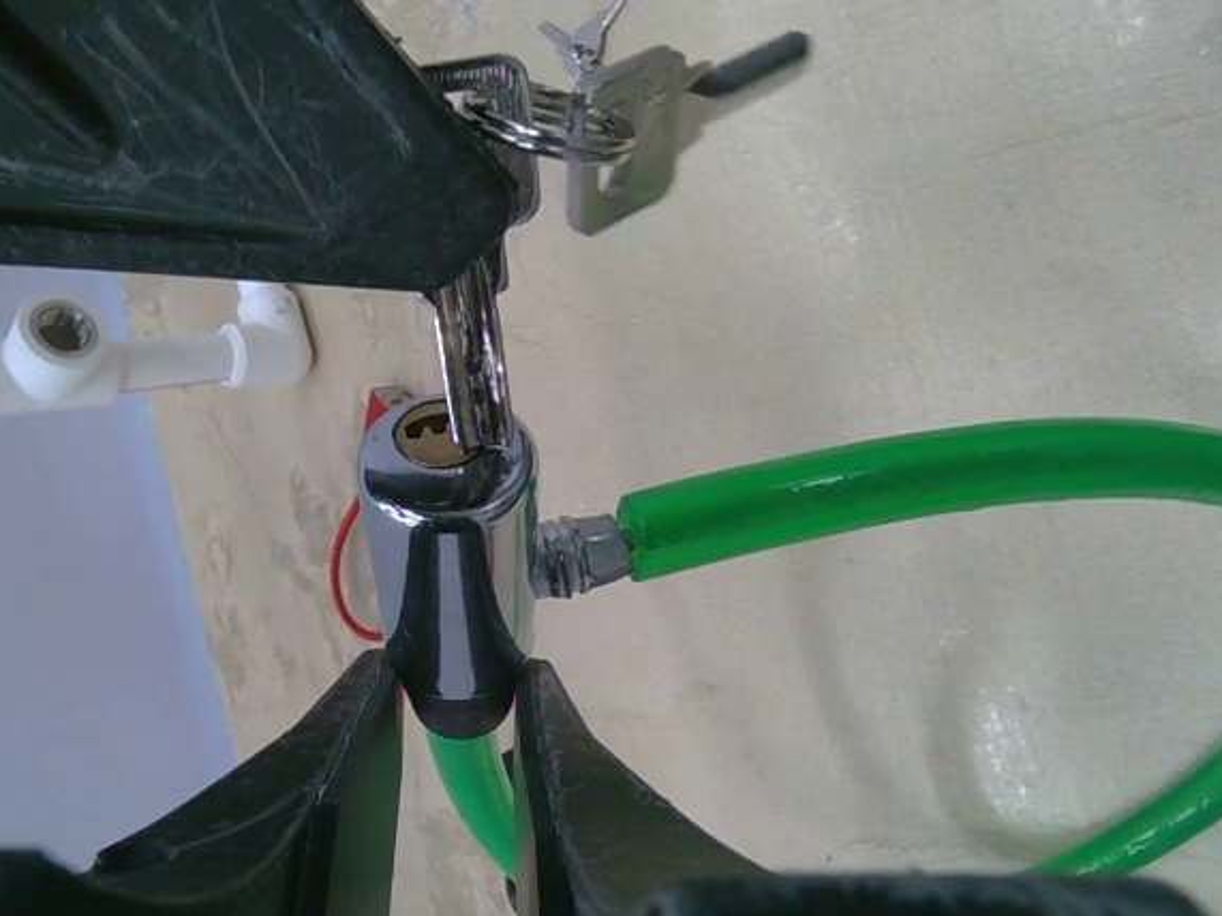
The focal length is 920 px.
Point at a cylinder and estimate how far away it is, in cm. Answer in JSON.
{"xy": [446, 497], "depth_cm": 10.8}
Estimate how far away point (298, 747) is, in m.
0.098
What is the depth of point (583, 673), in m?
0.403
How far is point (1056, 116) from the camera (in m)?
0.242
